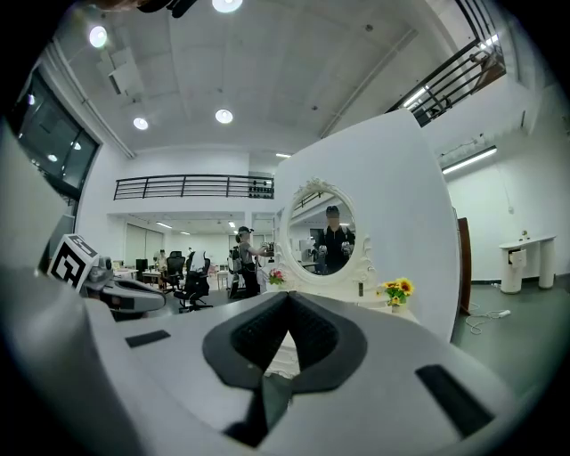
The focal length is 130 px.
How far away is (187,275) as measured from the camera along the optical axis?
216.4cm

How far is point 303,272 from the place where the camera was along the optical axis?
0.854 m

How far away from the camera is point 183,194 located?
3.740m

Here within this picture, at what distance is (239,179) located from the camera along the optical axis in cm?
437.1

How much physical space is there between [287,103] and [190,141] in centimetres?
370.1

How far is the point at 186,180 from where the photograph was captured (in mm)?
3789

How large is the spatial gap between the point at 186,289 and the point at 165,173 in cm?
429.6

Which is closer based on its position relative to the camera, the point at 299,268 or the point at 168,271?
the point at 299,268

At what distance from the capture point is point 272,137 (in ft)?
15.358

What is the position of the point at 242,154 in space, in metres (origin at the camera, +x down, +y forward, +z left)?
(-2.777, 4.616, 1.668)

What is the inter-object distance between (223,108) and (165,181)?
312.3 centimetres

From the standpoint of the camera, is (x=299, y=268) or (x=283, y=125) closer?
(x=299, y=268)

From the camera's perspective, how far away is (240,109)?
348.1 centimetres

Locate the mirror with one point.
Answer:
(325, 236)

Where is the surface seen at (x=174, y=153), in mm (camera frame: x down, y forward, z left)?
(-2796, 3824, 4245)

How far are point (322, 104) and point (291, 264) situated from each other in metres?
5.518

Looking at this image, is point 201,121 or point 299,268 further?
point 201,121

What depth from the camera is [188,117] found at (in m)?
3.239
